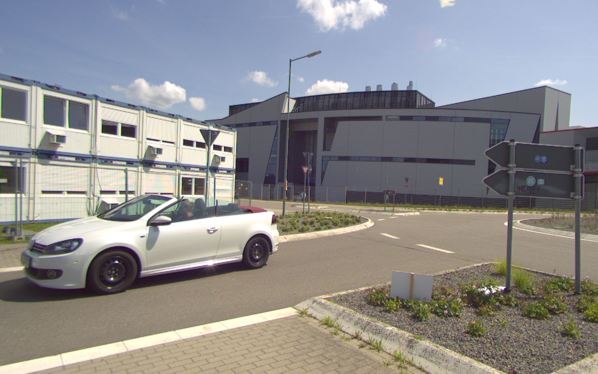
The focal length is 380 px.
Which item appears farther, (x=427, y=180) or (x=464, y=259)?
(x=427, y=180)

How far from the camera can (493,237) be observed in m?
12.2

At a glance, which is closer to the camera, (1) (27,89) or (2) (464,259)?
(2) (464,259)

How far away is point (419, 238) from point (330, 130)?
5917 cm

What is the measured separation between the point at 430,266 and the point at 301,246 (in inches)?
133

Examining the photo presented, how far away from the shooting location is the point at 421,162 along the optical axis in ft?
185

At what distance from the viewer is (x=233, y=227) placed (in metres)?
6.85

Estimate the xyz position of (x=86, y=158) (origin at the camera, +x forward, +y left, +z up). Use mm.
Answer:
(17719, 9716, 1231)

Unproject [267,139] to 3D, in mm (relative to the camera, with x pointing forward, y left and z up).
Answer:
(68503, 5716, 8248)

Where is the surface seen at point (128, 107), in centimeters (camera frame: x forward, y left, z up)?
(1944, 856, 387)

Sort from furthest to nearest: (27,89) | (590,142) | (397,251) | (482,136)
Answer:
(590,142), (482,136), (27,89), (397,251)

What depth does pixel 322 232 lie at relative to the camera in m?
12.5

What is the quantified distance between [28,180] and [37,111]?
2.72 m

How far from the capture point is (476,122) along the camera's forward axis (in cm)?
5520

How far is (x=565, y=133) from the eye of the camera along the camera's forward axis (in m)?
62.8

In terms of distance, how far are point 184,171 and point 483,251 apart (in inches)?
701

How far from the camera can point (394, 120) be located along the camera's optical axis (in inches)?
2253

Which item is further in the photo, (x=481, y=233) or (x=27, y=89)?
(x=27, y=89)

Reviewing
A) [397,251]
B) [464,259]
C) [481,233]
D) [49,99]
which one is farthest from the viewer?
[49,99]

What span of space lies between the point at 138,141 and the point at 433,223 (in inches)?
604

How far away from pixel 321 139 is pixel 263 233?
181ft

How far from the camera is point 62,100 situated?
55.6ft

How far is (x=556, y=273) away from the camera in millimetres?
6088
